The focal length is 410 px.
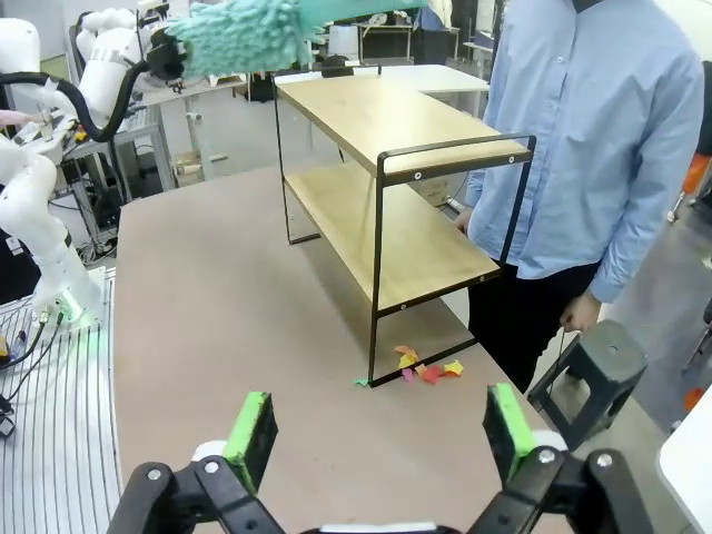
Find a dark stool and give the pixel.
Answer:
(595,367)

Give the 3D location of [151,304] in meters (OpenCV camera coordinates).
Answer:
(-0.399, 0.052, 0.765)

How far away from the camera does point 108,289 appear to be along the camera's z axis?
0.90m

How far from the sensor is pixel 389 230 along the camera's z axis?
592 mm

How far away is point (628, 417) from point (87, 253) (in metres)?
2.88

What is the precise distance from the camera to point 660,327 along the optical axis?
149.2 cm

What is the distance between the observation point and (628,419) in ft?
3.93

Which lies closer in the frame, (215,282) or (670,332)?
(215,282)

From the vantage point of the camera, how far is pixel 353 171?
2.453ft

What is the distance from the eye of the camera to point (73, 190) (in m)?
2.00

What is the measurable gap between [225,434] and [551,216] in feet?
2.00

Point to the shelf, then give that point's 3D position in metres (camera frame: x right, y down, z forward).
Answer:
(391, 122), at (0.053, -0.189, 0.466)

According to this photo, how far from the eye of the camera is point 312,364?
0.62 meters

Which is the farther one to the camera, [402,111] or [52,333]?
[52,333]

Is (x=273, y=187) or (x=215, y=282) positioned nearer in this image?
(x=215, y=282)

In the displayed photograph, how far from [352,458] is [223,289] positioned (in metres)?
0.43

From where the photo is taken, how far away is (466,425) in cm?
51.2

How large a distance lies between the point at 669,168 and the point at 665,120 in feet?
0.24

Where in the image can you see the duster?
(240, 33)

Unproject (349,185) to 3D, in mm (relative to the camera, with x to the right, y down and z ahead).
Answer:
(5, -167, 709)
